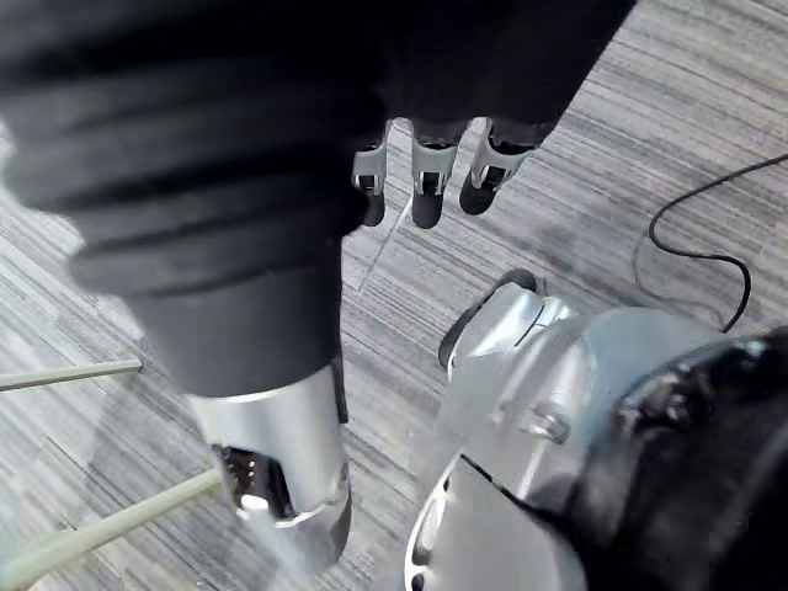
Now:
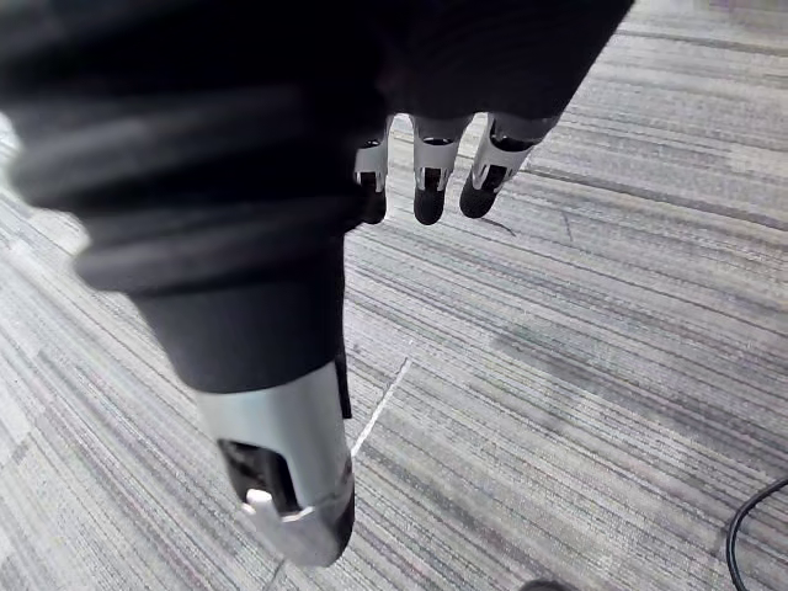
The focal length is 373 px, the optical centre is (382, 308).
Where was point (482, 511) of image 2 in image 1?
[505, 222]
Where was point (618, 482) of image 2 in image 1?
[596, 195]
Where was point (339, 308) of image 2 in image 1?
on the gripper
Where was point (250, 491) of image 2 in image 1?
on the gripper
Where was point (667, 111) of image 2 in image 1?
out of view
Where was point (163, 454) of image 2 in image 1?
hidden
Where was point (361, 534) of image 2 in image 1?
[424, 244]
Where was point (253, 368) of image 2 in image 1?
on the gripper
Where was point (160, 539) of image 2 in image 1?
hidden
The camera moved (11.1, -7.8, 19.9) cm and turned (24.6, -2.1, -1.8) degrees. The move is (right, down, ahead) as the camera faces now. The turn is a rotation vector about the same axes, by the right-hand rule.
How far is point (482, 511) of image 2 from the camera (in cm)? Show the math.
In image 1: (505, 222)
Lens distortion: small
With the camera's turn undone = (505, 222) rotated by (-24.6, 2.1, 1.8) degrees = (520, 389)
Parallax in y = 389 - 511 = -122 px
Pixels from centre = 389 - 308 = 81 px
Depth = (focal length * move down - pixels from centre * move ahead) / parallax = (373 * (-7.8) - 81 * 19.9) / (-122) = (-2909.4 - 1611.9) / (-122) = -4521.3 / (-122) = 37.1 cm
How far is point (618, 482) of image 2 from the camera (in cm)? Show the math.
In image 1: (596, 195)
Lens distortion: small
With the camera's turn undone = (596, 195) rotated by (-24.6, 2.1, 1.8) degrees = (609, 365)
Parallax in y = 365 - 482 = -117 px
Pixels from centre = 365 - 308 = 57 px
Depth = (focal length * move down - pixels from centre * move ahead) / parallax = (373 * (-7.8) - 57 * 19.9) / (-117) = (-2909.4 - 1134.3) / (-117) = -4043.7 / (-117) = 34.6 cm
